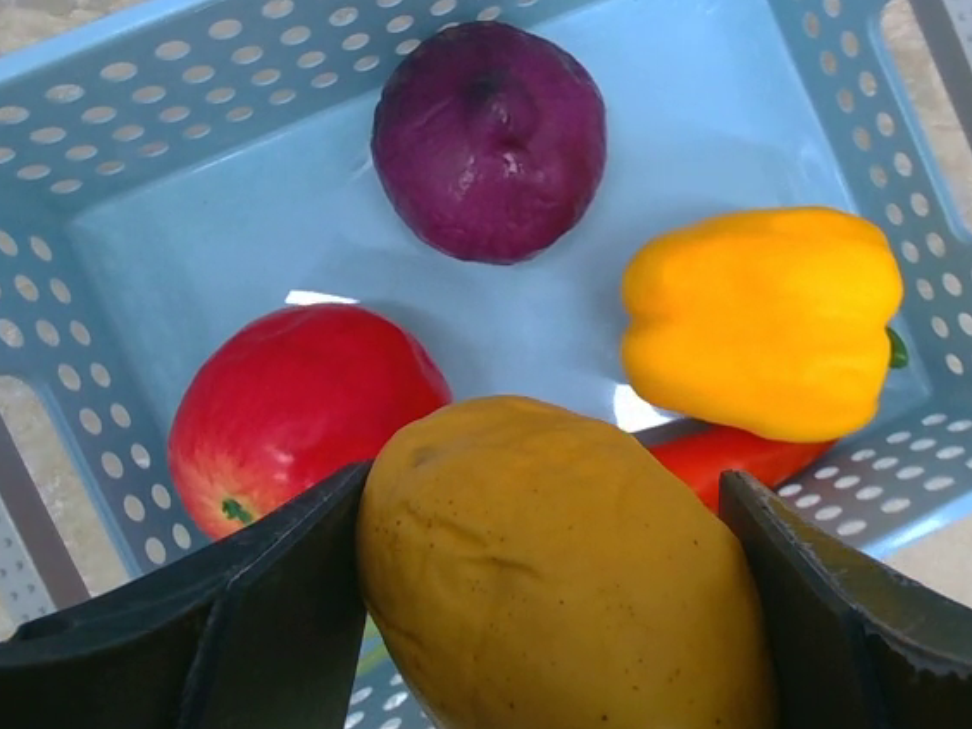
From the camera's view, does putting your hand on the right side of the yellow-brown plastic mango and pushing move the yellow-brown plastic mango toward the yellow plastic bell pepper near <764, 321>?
no
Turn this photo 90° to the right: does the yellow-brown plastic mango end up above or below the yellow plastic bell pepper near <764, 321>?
above
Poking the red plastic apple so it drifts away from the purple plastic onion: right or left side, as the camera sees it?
right
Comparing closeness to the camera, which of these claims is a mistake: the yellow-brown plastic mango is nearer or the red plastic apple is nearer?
the red plastic apple is nearer
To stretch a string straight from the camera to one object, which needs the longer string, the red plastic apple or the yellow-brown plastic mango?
the red plastic apple
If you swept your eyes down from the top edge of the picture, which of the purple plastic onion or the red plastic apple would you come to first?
the purple plastic onion
